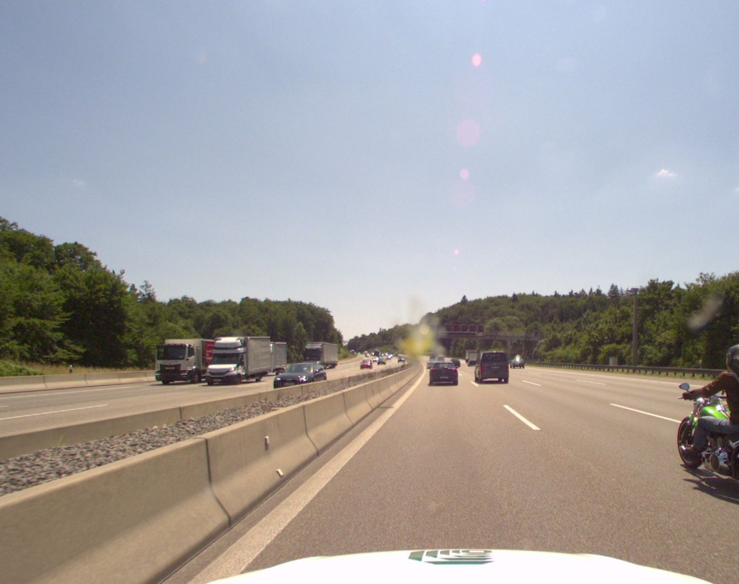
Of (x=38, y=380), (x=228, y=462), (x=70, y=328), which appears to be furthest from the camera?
(x=70, y=328)

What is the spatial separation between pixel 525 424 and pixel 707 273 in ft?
141

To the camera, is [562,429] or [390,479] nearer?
[390,479]

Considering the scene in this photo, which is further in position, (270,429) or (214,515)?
(270,429)

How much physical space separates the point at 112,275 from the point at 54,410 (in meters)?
55.4

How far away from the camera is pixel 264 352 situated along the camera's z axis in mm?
40019

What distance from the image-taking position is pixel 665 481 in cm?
544

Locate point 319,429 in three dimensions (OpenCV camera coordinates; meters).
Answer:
(-0.83, 2.39, 8.96)

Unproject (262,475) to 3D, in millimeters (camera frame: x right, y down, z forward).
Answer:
(-1189, 2087, 5865)

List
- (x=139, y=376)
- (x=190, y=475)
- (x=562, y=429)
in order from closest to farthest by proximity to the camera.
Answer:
(x=190, y=475), (x=562, y=429), (x=139, y=376)

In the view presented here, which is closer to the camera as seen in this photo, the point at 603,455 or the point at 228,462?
the point at 228,462

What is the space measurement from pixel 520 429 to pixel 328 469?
199 inches

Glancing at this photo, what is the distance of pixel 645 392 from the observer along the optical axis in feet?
64.2

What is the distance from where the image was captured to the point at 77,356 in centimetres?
6054

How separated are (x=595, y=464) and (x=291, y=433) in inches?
172

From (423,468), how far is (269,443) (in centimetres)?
212

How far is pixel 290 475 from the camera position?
662 cm

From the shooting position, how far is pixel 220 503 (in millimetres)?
4727

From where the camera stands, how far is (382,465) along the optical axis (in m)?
7.08

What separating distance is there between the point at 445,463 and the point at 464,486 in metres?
1.32

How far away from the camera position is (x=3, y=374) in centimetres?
3482

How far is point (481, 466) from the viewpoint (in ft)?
22.2

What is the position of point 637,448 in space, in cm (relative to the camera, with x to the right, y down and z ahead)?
(440, 250, 758)
